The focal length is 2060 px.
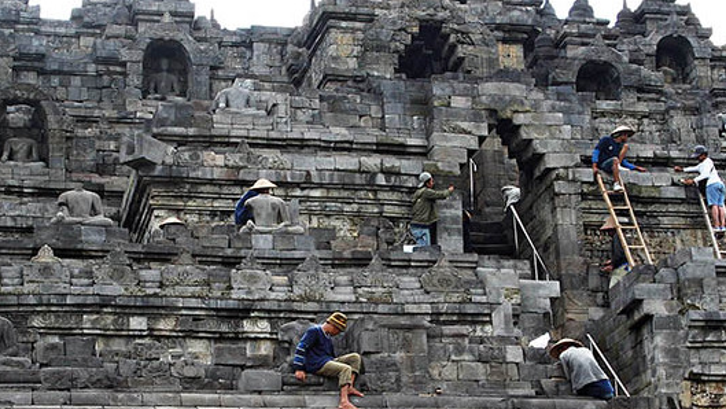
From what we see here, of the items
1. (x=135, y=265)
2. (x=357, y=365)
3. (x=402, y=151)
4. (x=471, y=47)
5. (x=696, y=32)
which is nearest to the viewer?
(x=357, y=365)

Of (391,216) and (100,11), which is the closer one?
(391,216)

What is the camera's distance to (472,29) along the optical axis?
4767 cm

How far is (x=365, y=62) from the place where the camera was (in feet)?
151

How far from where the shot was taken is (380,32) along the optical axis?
46279 millimetres

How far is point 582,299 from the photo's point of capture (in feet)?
126

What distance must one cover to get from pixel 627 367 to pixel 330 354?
7741 millimetres

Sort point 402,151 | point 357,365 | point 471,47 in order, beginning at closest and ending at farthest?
point 357,365
point 402,151
point 471,47

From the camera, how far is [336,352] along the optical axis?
2904 centimetres

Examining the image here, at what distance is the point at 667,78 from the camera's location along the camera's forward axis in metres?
54.3

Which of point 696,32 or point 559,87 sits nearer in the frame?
point 559,87

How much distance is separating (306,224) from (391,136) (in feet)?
9.01

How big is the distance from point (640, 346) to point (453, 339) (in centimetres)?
529

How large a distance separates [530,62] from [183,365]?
26397 mm

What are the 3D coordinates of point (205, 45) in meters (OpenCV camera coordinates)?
(-3.94, -3.96, 51.36)

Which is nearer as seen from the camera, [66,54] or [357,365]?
[357,365]

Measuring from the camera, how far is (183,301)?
3271 cm

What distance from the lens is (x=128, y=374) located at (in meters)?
27.5

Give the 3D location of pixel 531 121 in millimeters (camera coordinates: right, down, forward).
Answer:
(3347, -1646, 40916)

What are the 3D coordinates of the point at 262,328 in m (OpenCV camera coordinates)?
(-1.61, 2.00, 33.10)

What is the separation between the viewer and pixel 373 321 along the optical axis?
94.5 feet

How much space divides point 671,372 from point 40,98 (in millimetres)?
16909

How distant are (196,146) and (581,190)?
24.7 feet
